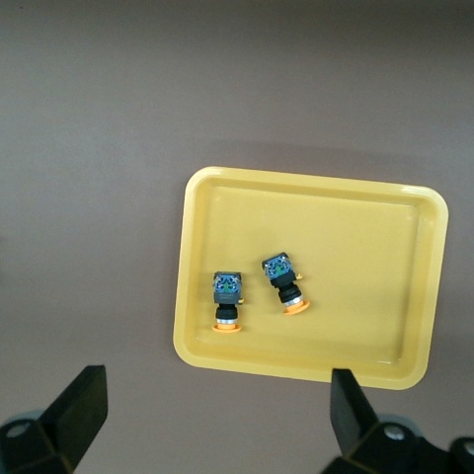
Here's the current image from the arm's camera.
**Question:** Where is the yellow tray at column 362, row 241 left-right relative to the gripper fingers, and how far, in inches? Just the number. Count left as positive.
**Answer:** -6.5

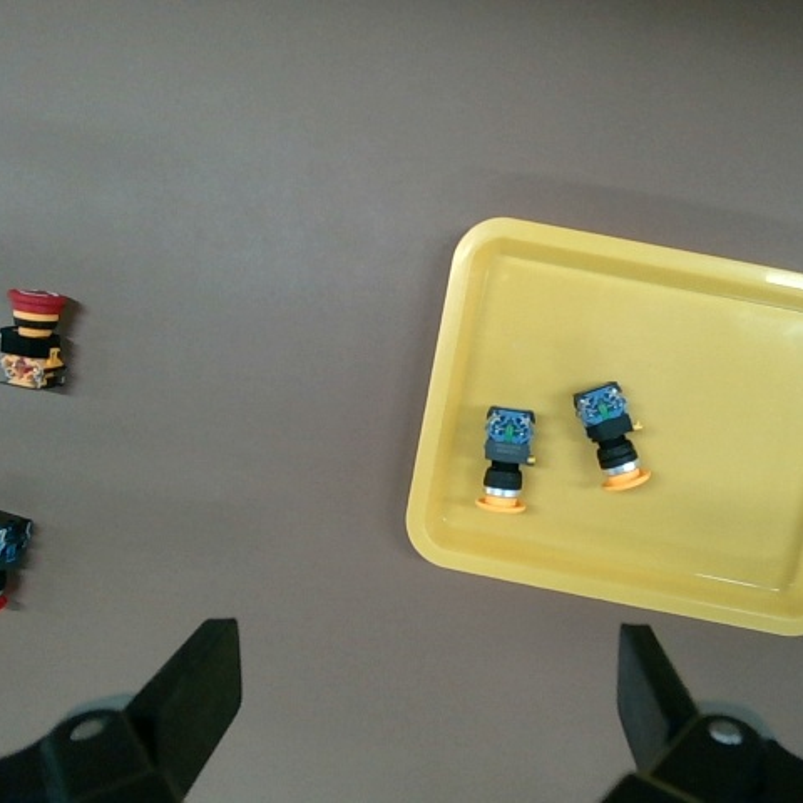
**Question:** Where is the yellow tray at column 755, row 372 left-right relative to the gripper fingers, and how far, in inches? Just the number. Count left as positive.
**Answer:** -8.8

